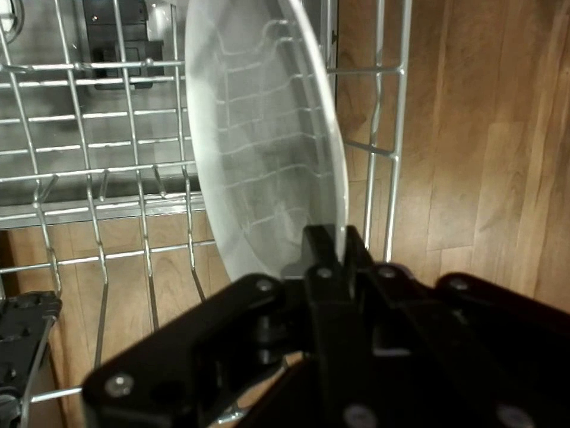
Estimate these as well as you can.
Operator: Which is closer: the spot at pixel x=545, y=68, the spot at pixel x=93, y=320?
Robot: spot at pixel x=93, y=320
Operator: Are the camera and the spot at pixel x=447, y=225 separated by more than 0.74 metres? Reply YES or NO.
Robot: YES
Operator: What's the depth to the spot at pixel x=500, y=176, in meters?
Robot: 1.223
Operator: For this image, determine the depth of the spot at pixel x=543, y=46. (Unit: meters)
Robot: 1.144
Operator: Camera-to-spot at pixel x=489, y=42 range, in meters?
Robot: 1.094
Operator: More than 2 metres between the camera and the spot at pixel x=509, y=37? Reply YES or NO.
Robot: NO
